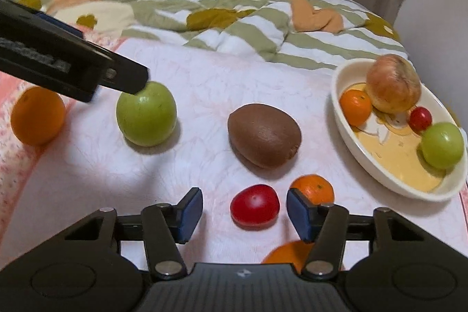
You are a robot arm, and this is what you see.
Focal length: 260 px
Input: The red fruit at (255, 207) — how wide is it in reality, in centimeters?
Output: roughly 3.5 cm
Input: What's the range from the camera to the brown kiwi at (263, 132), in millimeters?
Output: roughly 195 mm
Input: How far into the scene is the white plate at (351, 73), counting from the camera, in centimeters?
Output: roughly 28.8 cm
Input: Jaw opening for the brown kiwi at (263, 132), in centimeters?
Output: roughly 6.0 cm
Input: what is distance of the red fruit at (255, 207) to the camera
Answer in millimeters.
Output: roughly 173 mm
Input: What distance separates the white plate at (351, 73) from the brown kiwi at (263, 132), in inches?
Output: roughly 6.5 in
